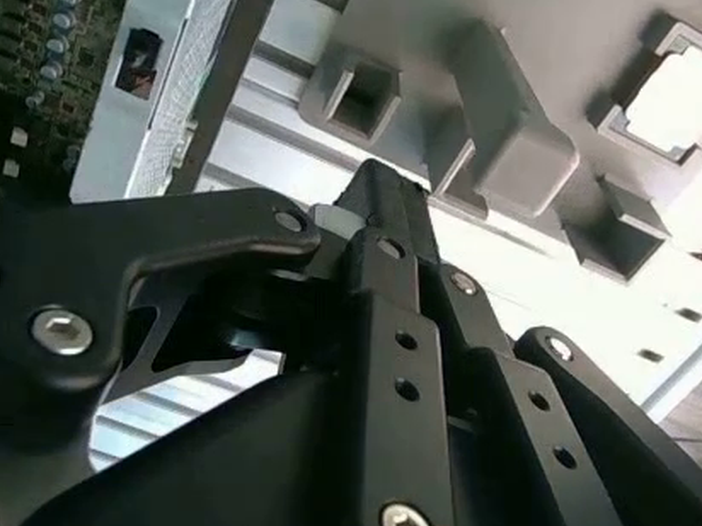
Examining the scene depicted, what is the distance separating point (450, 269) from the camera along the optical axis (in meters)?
0.130

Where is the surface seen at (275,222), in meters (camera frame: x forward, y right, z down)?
(0.111, -0.012, -0.007)

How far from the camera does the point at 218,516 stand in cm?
6.4

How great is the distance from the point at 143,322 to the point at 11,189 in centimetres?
31.3

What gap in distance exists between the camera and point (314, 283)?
0.110m

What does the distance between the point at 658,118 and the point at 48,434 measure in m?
0.346

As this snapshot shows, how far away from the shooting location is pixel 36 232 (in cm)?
8.3

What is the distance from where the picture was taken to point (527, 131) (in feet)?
0.721

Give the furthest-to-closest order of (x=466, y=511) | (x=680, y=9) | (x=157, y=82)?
(x=680, y=9)
(x=157, y=82)
(x=466, y=511)

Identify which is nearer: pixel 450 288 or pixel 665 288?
pixel 450 288

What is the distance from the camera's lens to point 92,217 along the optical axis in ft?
0.297

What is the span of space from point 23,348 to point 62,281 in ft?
0.040

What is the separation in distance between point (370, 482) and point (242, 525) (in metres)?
0.013

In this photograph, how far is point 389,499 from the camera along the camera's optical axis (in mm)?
66

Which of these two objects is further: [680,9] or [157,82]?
[680,9]

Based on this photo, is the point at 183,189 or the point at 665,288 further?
the point at 665,288

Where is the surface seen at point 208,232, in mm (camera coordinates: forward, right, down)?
(100, -21, -5)

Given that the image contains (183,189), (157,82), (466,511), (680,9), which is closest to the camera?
(466,511)

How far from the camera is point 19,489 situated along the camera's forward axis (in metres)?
0.066

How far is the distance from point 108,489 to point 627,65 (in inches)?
13.73

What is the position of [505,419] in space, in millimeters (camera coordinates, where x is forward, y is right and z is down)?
(91, 20, 21)

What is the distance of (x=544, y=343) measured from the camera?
0.390ft

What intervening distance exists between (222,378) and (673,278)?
306mm
